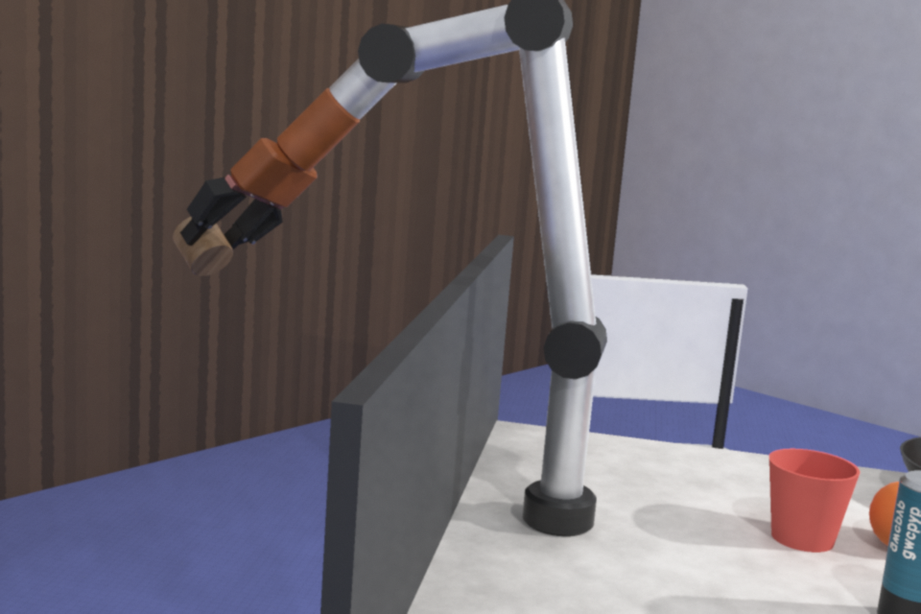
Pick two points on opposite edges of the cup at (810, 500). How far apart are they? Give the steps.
Real span ~ 7.7 cm
Endpoints: (769, 487), (846, 512)
Span in pixels = sqrt((846 - 769)**2 + (512 - 487)**2) = 81 px
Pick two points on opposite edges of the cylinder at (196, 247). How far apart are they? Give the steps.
Real span ~ 4.6 cm
Endpoints: (183, 256), (221, 233)
Span in pixels = sqrt((221 - 183)**2 + (256 - 233)**2) = 44 px
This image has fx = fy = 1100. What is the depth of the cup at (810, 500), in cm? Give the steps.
Depth = focal length * real span / span in pixels = 1100 * 7.7 / 81 = 104.6 cm
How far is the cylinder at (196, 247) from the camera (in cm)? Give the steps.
Depth = focal length * real span / span in pixels = 1100 * 4.6 / 44 = 115.0 cm
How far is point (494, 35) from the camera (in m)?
1.033
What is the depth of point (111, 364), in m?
3.281
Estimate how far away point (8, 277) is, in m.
2.985
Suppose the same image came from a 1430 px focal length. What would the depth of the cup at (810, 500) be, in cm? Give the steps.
Depth = focal length * real span / span in pixels = 1430 * 7.7 / 81 = 135.9 cm
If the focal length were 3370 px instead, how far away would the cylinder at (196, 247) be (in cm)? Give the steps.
Depth = focal length * real span / span in pixels = 3370 * 4.6 / 44 = 352.3 cm
